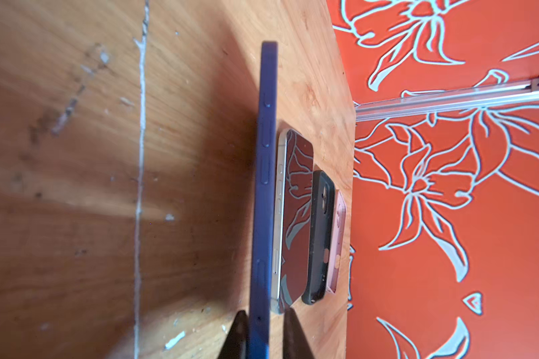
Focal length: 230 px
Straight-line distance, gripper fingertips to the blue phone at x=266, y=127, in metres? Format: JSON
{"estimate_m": 0.08}
